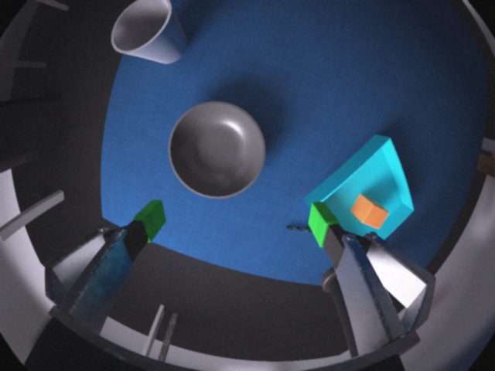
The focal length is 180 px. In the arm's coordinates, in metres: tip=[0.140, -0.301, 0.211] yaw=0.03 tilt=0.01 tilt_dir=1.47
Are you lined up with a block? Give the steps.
Block: pixel (369, 212)
Where the gripper would land: (242, 165)
Offset right in the image ≈ 0.194 m
Offset up in the image ≈ -0.059 m
Image right, in the arm's axes = (cos(yaw), sin(yaw)) = (cos(0.03), sin(0.03)) = (1.000, 0.030)
Image up, in the arm's axes = (-sin(yaw), cos(yaw)) = (-0.030, 1.000)
Move = offset right × image right + offset up × image up = 0.194 × (1.000, 0.030) + (-0.059) × (-0.030, 1.000) = (0.196, -0.053) m
Goal = tip + move = (0.140, -0.301) + (0.196, -0.053) = (0.336, -0.354) m
Length of the move = √(0.196² + (-0.053)²) = 0.203 m
Lined up (within 0.02 m)? 0.203 ≥ 0.02, so no
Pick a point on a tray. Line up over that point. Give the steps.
Tray: pixel (370, 184)
Where the gripper would land: (242, 165)
Offset right in the image ≈ 0.218 m
Offset up in the image ≈ -0.029 m
Image right, in the arm's axes = (cos(yaw), sin(yaw)) = (cos(0.03), sin(0.03)) = (1.000, 0.030)
Image up, in the arm's axes = (-sin(yaw), cos(yaw)) = (-0.030, 1.000)
Move = offset right × image right + offset up × image up = 0.218 × (1.000, 0.030) + (-0.029) × (-0.030, 1.000) = (0.219, -0.022) m
Goal = tip + move = (0.140, -0.301) + (0.219, -0.022) = (0.359, -0.323) m
Length of the move = √(0.219² + (-0.022)²) = 0.220 m
Already lined up (within 0.02 m)? 0.220 ≥ 0.02, so no
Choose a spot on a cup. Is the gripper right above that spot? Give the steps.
Cup: pixel (146, 28)
Where the gripper would land: (242, 165)
Offset right in the image ≈ -0.129 m
Offset up in the image ≈ 0.207 m
Image right, in the arm's axes = (cos(yaw), sin(yaw)) = (cos(0.03), sin(0.03)) = (1.000, 0.030)
Image up, in the arm's axes = (-sin(yaw), cos(yaw)) = (-0.030, 1.000)
Move = offset right × image right + offset up × image up = -0.129 × (1.000, 0.030) + 0.207 × (-0.030, 1.000) = (-0.135, 0.203) m
Goal = tip + move = (0.140, -0.301) + (-0.135, 0.203) = (0.005, -0.098) m
Length of the move = √((-0.135)² + 0.203²) = 0.244 m
Lined up (within 0.02 m)? 0.244 ≥ 0.02, so no
